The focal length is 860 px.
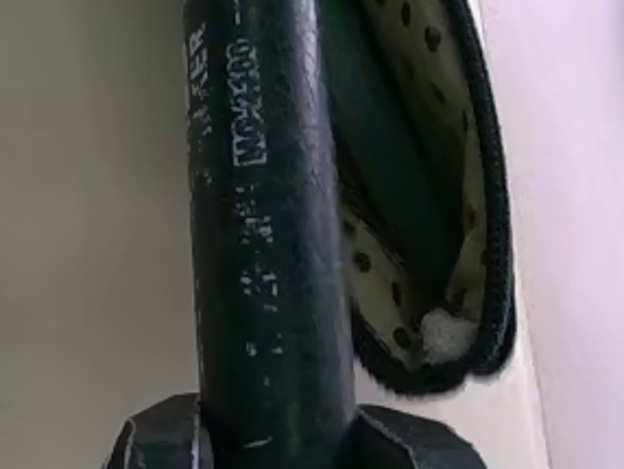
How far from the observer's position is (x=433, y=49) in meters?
0.173

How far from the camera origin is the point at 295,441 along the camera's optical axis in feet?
0.287

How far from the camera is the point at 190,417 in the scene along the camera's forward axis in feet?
0.292

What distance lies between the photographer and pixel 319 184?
103 millimetres

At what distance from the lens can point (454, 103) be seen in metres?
0.172

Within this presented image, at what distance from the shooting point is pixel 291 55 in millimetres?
107

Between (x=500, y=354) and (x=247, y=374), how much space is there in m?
0.086

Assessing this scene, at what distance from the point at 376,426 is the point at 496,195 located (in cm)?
8.6

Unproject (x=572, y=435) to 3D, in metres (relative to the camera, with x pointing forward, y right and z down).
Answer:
(0.295, 0.087, 0.068)

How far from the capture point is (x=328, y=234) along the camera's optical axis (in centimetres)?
10.1

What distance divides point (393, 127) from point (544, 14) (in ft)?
0.623

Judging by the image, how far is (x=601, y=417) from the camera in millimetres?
309

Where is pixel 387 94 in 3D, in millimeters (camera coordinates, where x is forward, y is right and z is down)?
(179, 15, -27)

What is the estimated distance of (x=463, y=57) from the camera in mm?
170

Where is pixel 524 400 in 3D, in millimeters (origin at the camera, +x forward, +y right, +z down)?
(281, 68, 54)
